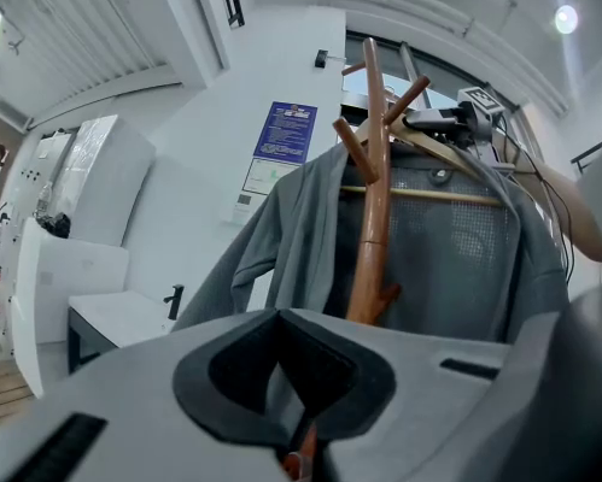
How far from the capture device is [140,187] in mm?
832

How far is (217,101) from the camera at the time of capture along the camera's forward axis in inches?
37.59

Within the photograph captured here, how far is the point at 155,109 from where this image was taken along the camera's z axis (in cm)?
93.2

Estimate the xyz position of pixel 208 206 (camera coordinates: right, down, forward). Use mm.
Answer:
(-488, -177, 865)

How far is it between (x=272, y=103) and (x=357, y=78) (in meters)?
1.175

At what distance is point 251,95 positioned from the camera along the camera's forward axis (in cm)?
97.2

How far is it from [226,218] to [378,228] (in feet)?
2.645

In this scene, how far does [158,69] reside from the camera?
89.9 centimetres

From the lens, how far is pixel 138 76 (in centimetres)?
88.8

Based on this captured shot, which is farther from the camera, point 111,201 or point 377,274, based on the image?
point 111,201

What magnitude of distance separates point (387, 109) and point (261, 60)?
153.7cm

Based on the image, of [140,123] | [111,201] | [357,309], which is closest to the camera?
[357,309]

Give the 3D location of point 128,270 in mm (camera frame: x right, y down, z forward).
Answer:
(-991, 202, 785)

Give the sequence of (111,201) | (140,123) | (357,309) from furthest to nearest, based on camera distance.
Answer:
(140,123), (111,201), (357,309)

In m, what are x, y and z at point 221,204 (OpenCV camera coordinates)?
(-0.412, -0.188, 0.869)

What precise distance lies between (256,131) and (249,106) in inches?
9.40

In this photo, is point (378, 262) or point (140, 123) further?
point (140, 123)

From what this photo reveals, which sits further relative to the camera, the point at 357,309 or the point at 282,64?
the point at 282,64

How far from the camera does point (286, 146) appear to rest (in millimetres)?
927

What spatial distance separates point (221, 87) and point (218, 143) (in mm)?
568

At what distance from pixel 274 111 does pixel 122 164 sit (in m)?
0.958

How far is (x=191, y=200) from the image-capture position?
86.2 cm

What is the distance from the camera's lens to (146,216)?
83.1 centimetres
